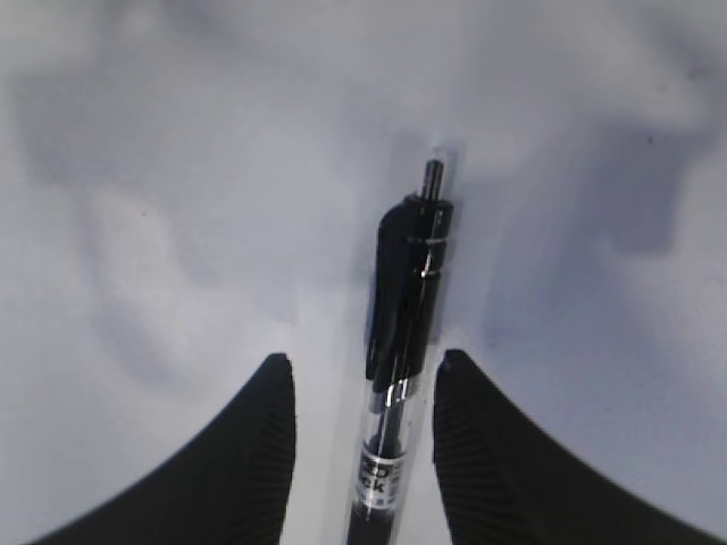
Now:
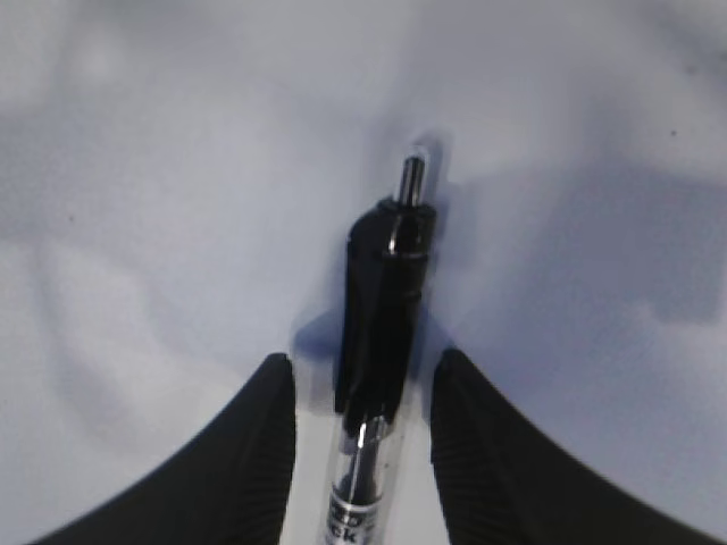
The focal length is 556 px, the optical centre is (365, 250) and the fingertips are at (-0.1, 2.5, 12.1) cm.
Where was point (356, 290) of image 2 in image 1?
[385, 271]
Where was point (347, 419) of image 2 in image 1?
[376, 382]
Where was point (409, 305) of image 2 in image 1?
[431, 283]
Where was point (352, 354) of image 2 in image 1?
[381, 327]
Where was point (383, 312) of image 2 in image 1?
[408, 288]
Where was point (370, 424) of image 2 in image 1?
[397, 386]
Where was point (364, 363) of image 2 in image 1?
[392, 332]
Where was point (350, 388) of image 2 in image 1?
[379, 355]
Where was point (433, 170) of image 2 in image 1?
[450, 171]
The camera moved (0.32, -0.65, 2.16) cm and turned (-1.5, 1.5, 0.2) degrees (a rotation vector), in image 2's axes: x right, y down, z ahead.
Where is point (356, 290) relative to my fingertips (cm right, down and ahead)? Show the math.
Same point in image 1: (385, 271)
Lens distortion: small
Without the rotation = (385, 271) rotated by (1.5, -1.5, -0.2) degrees = (370, 256)
Shift in y = 256 - 290 = -34 px
Pixels from centre = 256 - 250 = 6 px
Depth = (focal length * move down - pixels from centre * move ahead) / shift = (556 * (-0.65) - 6 * 2.16) / (-34) = (-361.4 - 12.96) / (-34) = -374.36 / (-34) = 11.0 cm
Right of the camera = (x - centre x) * depth / focal length = (356 - 365) * 11.0 / 556 = -0.2 cm
Down from the camera = (y - centre y) * depth / focal length = (290 - 250) * 11.0 / 556 = 0.8 cm
Offset = (right, down, depth) - fingertips = (-0.2, 0.8, 11.0) - (-0.1, 2.5, 12.1) = (-0.1, -1.7, -1.1) cm
Between the fingers? no
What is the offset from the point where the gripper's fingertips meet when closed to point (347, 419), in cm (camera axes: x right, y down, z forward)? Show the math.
Same point in image 1: (376, 382)
Lens distortion: small
Without the rotation = (376, 382) rotated by (1.5, -1.5, -0.2) degrees = (362, 367)
Shift in y = 367 - 419 = -52 px
Pixels from centre = 367 - 250 = 117 px
Depth = (focal length * move down - pixels from centre * move ahead) / shift = (556 * (-0.65) - 117 * 2.16) / (-52) = (-361.4 - 252.72) / (-52) = -614.12 / (-52) = 11.8 cm
Right of the camera = (x - centre x) * depth / focal length = (347 - 365) * 11.8 / 556 = -0.4 cm
Down from the camera = (y - centre y) * depth / focal length = (419 - 250) * 11.8 / 556 = 3.6 cm
Offset = (right, down, depth) - fingertips = (-0.4, 3.6, 11.8) - (-0.1, 2.5, 12.1) = (-0.3, 1.1, -0.3) cm
Between the fingers? yes
